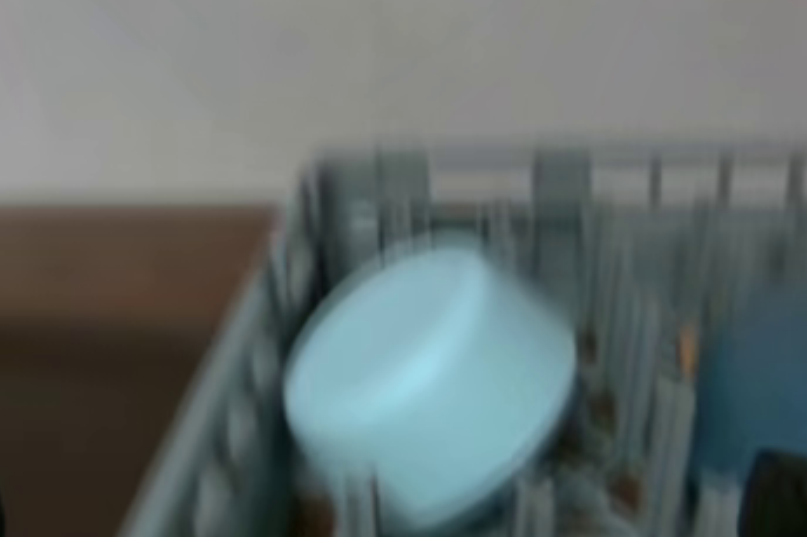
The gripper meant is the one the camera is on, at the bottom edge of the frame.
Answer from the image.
In the left-right direction, how far is the bowl seen at (x=432, y=369) from the fingers in m? Positive means left. -0.025
In the approach direction, what's the distance between the fingertips and the bowl seen at (x=432, y=369) in m? 0.138
